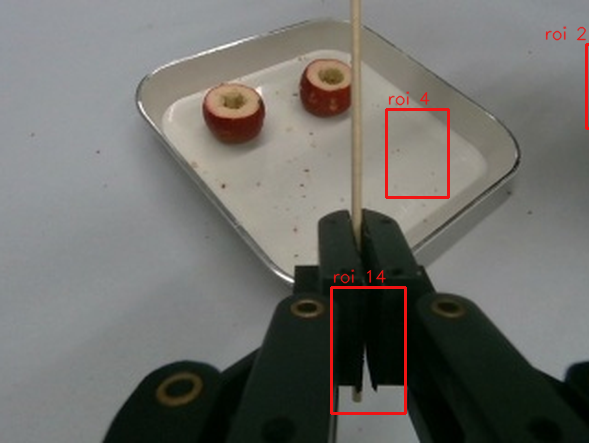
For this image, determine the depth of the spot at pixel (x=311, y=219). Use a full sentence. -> In camera coordinates, the spot at pixel (x=311, y=219) has a depth of 17.6 cm.
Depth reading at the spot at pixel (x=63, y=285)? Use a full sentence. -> The depth of the spot at pixel (x=63, y=285) is 15.1 cm.
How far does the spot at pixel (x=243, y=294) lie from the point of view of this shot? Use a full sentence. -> The estimated depth of the spot at pixel (x=243, y=294) from the camera is 15.5 cm.
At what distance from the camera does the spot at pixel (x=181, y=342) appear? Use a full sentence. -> Seen from the camera, the spot at pixel (x=181, y=342) lies at a depth of 14.2 cm.
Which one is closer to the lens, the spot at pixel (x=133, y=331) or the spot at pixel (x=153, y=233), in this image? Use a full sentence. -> Of the spot at pixel (x=133, y=331) and the spot at pixel (x=153, y=233), the shallower in depth is the spot at pixel (x=133, y=331).
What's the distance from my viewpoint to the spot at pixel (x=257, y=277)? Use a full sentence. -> In camera coordinates, the spot at pixel (x=257, y=277) has a depth of 16.0 cm.
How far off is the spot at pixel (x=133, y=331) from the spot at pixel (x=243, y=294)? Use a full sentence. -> The actual distance between the spot at pixel (x=243, y=294) and the spot at pixel (x=133, y=331) is close to 4.1 cm.
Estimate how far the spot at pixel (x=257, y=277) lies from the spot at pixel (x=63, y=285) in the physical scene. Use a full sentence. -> In the real scene, the spot at pixel (x=63, y=285) and the spot at pixel (x=257, y=277) are separated by 7.1 cm, point to point.
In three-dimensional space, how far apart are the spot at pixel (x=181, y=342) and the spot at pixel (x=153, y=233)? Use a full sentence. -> The Euclidean distance from the spot at pixel (x=181, y=342) to the spot at pixel (x=153, y=233) measures 4.9 cm.
